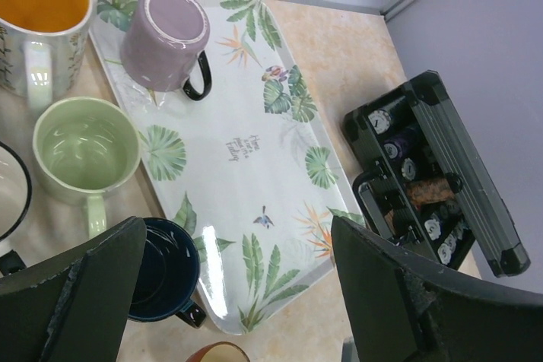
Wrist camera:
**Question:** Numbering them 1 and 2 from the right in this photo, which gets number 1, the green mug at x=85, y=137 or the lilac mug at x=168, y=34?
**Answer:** The lilac mug.

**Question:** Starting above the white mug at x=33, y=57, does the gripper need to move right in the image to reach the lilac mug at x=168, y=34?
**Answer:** Yes.

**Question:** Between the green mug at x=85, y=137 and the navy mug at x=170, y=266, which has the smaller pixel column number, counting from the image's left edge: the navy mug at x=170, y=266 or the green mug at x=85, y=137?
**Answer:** The green mug.

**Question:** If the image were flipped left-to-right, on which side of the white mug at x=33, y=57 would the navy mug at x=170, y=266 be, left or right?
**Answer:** Left.

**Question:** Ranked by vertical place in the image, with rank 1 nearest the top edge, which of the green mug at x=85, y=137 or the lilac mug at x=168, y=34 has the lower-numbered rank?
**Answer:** The lilac mug.

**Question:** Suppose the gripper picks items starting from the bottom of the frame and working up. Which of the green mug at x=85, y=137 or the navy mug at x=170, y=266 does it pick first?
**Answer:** The navy mug.

